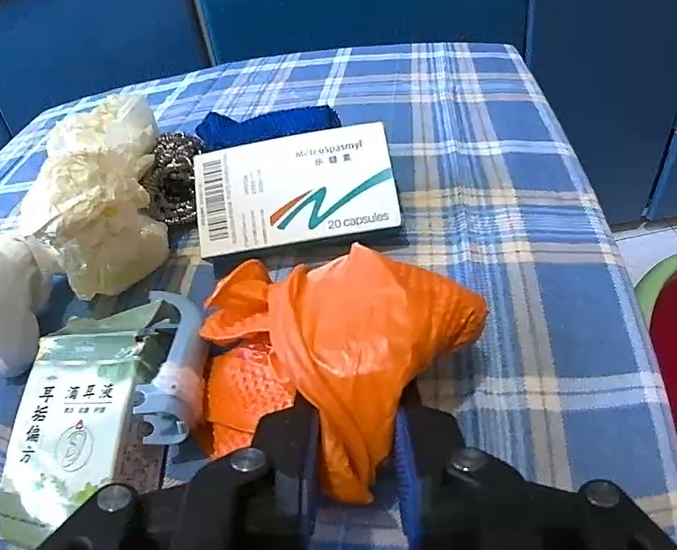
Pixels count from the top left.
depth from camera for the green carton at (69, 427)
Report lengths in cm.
about 12.7 cm

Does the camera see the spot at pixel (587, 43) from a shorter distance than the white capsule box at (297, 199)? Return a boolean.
false

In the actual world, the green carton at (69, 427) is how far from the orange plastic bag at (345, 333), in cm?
about 10.4 cm

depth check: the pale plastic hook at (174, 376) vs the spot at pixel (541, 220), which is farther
the spot at pixel (541, 220)

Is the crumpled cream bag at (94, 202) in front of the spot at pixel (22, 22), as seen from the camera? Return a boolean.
true

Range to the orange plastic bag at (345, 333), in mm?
about 113 mm

